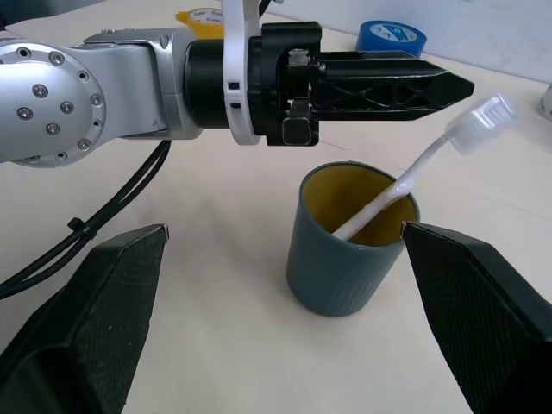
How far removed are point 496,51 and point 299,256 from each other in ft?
2.006

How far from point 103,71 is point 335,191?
165mm

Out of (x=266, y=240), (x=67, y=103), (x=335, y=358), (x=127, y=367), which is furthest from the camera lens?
(x=266, y=240)

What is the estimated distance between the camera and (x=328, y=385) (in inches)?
8.69

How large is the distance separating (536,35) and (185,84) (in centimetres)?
66.0

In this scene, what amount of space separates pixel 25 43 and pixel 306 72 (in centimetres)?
11.8

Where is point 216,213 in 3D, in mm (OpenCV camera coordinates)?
(-50, 6, 319)

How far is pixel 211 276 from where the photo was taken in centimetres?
27.2

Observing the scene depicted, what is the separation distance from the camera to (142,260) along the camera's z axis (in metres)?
0.084

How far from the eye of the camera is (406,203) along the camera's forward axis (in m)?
0.221

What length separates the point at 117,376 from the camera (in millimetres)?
68

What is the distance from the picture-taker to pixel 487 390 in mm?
65

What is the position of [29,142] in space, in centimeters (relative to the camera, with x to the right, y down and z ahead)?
(-10.3, -2.7, 14.3)

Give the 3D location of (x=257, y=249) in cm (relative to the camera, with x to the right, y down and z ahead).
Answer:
(-1.2, 3.7, 29.4)

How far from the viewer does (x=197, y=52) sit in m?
0.173

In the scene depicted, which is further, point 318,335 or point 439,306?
point 318,335

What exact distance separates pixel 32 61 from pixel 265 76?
3.85 inches

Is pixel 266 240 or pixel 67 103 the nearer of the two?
pixel 67 103

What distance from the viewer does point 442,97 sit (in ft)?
0.500

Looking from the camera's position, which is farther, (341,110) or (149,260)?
(341,110)

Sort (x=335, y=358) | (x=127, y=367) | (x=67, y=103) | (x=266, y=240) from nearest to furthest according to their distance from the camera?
1. (x=127, y=367)
2. (x=67, y=103)
3. (x=335, y=358)
4. (x=266, y=240)

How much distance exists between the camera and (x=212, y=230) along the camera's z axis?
0.304 meters

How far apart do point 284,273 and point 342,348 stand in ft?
0.237
